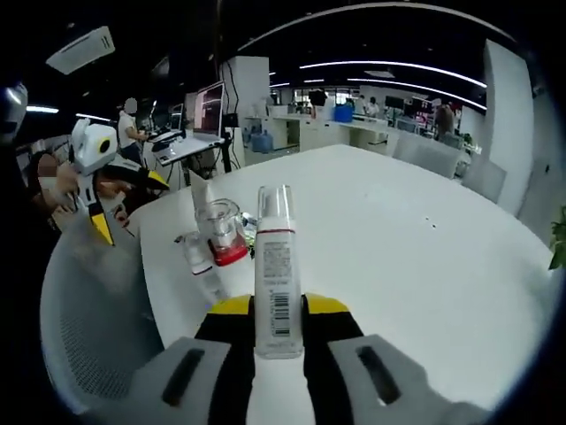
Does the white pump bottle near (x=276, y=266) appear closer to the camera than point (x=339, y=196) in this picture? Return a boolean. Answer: True
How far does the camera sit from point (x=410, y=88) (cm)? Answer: 348.6 cm.
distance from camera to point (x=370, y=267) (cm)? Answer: 28.9 cm.
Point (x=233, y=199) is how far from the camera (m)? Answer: 0.523 m.
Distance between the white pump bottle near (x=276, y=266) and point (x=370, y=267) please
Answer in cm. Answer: 24.9 cm.
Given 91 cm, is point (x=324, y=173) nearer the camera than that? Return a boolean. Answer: True
